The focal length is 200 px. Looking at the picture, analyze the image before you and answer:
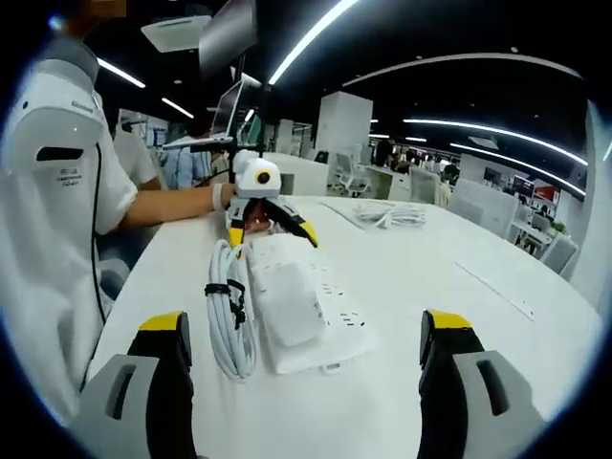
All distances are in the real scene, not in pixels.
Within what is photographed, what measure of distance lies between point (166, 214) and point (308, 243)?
327 mm

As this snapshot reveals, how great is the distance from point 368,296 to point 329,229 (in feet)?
0.721

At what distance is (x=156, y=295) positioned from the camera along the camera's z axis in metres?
0.186

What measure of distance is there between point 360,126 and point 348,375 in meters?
5.116

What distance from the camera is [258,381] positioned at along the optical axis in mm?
130

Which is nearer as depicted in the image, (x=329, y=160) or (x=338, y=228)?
(x=338, y=228)

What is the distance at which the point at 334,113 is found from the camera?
162.63 inches

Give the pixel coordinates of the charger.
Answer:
(287, 301)

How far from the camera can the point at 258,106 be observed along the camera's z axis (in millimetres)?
1638

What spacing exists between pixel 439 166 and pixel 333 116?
285.4 cm

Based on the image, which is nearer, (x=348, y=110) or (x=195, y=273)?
(x=195, y=273)

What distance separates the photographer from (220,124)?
2.471 feet

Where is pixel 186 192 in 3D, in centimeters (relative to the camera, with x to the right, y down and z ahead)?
(-27.2, -8.5, 40.0)

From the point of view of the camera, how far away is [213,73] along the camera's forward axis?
10.921 feet

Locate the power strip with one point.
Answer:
[330,320]

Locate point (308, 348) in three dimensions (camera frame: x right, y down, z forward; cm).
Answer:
(0.2, 11.2, 16.8)

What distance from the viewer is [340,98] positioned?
13.028 ft

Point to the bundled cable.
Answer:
(229,316)

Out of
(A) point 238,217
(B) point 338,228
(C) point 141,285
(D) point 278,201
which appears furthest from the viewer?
(B) point 338,228

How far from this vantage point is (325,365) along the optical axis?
152mm
